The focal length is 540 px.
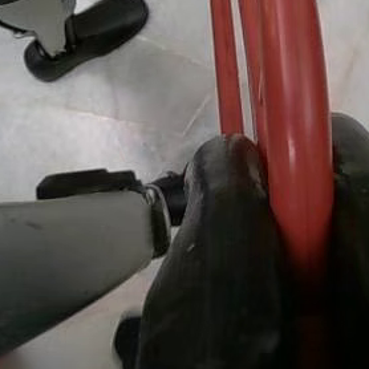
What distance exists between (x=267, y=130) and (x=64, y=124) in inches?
28.29

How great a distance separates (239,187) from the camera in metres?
0.069

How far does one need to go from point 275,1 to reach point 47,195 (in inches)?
14.65

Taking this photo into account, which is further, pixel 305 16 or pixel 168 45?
pixel 168 45

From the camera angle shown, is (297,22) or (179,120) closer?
(297,22)

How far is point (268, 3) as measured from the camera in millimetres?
69

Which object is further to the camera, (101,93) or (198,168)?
(101,93)

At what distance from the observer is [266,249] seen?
6.0 centimetres

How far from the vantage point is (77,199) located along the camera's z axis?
0.353m

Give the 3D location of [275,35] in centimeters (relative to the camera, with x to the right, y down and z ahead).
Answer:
(1.2, -1.9, 6.8)

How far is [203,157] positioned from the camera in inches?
3.16

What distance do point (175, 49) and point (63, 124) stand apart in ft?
0.620

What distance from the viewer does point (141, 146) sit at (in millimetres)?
741

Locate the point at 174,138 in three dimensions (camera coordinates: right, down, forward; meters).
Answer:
(-0.012, -0.063, 0.732)

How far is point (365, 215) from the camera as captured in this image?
0.062 metres

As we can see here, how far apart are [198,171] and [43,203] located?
0.837ft

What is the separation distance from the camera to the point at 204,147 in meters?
0.083
